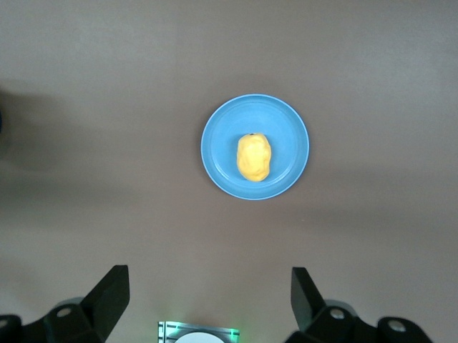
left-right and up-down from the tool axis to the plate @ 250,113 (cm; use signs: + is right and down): [+5, -13]
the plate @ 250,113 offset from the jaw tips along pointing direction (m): 0.37
